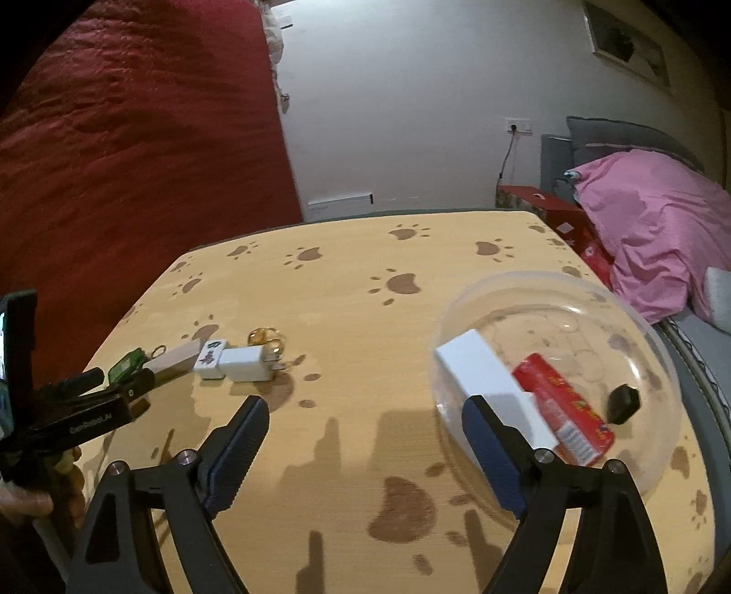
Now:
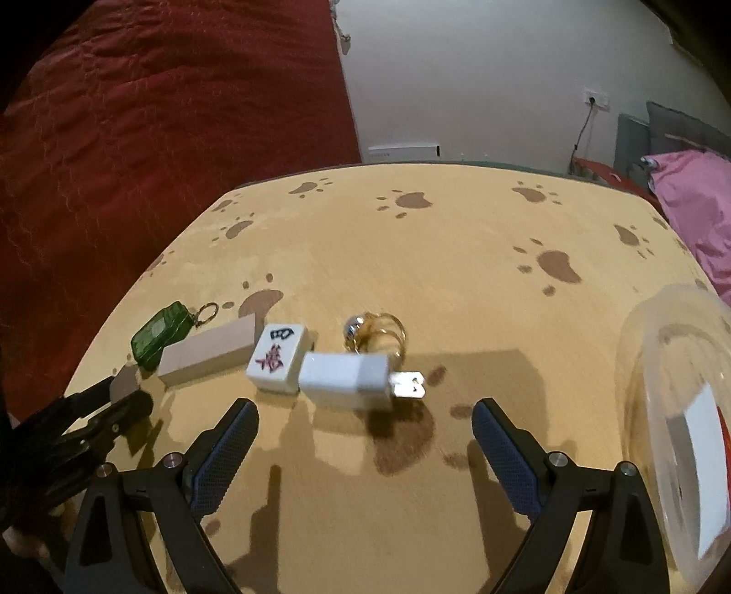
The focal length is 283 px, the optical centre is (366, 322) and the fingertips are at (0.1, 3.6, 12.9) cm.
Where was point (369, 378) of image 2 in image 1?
[252, 356]
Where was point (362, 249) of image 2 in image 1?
[269, 293]
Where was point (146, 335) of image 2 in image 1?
[118, 369]
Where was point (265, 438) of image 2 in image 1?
[203, 407]
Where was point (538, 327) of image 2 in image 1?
[372, 326]
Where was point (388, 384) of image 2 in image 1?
[265, 361]
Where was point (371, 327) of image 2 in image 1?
[264, 337]
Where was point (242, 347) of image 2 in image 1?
[191, 356]
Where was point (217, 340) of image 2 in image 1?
[175, 356]
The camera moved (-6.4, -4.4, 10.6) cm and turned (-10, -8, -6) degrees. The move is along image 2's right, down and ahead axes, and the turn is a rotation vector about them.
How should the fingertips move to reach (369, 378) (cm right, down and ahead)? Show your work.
In image 1: (252, 356)
Lens distortion: small
Corrected for the turn = (252, 356) rotated by (10, 8, 6) degrees = (296, 297)
Disparity in y = 297 - 378 = -81 px
Pixels from centre = 297 - 322 = -25 px
Depth = (focal length × move down - pixels from centre × move ahead) / disparity = (283 × (-4.4) - (-25) × 10.6) / (-81) = (-1245.2 - (-265)) / (-81) = -980.2 / (-81) = 12.1 cm
Right of the camera = (x - centre x) × depth / focal length = (369 - 366) × 12.1 / 283 = 0.1 cm
Down from the camera = (y - centre y) × depth / focal length = (378 - 322) × 12.1 / 283 = 2.4 cm
From the fingertips = (right, down, depth) - fingertips = (0.1, 2.4, 12.1) - (0.1, 3.6, 12.9) = (0.0, -1.2, -0.8) cm
Between the fingers? maybe
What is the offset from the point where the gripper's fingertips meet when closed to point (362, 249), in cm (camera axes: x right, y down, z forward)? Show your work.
In image 1: (269, 293)
Lens distortion: too large to triangulate
Depth ≈ 23.8 cm
Right of the camera ≈ -0.4 cm
Down from the camera ≈ -6.3 cm
From the fingertips = (right, down, depth) - fingertips = (-0.4, -6.3, 23.8) - (0.1, 3.6, 12.9) = (-0.5, -9.9, 10.9) cm
Between the fingers? no
